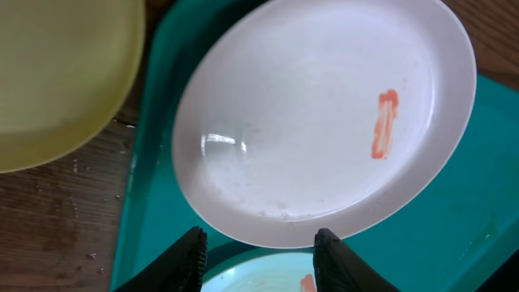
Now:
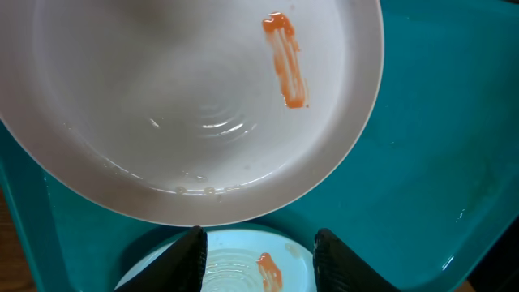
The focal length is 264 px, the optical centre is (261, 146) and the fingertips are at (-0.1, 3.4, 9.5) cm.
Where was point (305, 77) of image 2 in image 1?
[392, 137]
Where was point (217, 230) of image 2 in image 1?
[281, 253]
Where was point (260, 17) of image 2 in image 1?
[380, 90]
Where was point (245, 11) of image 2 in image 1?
[368, 83]
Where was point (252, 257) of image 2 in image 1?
[298, 277]
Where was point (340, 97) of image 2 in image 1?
[413, 156]
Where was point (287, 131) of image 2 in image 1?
[362, 176]
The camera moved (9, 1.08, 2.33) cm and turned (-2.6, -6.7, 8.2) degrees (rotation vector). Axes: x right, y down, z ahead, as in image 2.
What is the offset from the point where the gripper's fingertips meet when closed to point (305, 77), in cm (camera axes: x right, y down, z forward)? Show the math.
Same point in image 1: (392, 137)
Lens distortion: small
With the camera's turn undone = (392, 137) rotated by (2.6, 6.7, -8.2) degrees = (430, 102)
Shift in x = 430 - 305 = 125 px
Pixels from centre = 430 - 261 = 169 px
Depth = (focal length * move right - pixels from centre * move ahead) / shift = (264 * 9 - 169 * 2.33) / 125 = (2376 - 393.77) / 125 = 1982.23 / 125 = 15.9 cm
Right of the camera = (x - centre x) * depth / focal length = (305 - 261) * 15.9 / 264 = 2.6 cm
Down from the camera = (y - centre y) * depth / focal length = (77 - 146) * 15.9 / 264 = -4.2 cm
From the fingertips = (right, down, depth) - fingertips = (2.6, -4.2, 15.9) - (-0.1, 3.4, 9.5) = (2.7, -7.6, 6.4) cm
If I closed now, would that point be between the fingertips? no
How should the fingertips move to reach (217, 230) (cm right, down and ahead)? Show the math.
Same point in image 1: (281, 253)
Lens distortion: small
With the camera's turn undone = (281, 253) rotated by (2.6, 6.7, -8.2) degrees = (326, 235)
Shift in x = 326 - 217 = 109 px
Pixels from centre = 326 - 261 = 65 px
Depth = (focal length * move right - pixels from centre * move ahead) / shift = (264 * 9 - 65 * 2.33) / 109 = (2376 - 151.45) / 109 = 2224.55 / 109 = 20.4 cm
Right of the camera = (x - centre x) * depth / focal length = (217 - 261) * 20.4 / 264 = -3.4 cm
Down from the camera = (y - centre y) * depth / focal length = (230 - 146) * 20.4 / 264 = 6.5 cm
From the fingertips = (right, down, depth) - fingertips = (-3.4, 6.5, 20.4) - (-0.1, 3.4, 9.5) = (-3.3, 3.1, 10.9) cm
If I closed now, would that point be between the fingertips? no
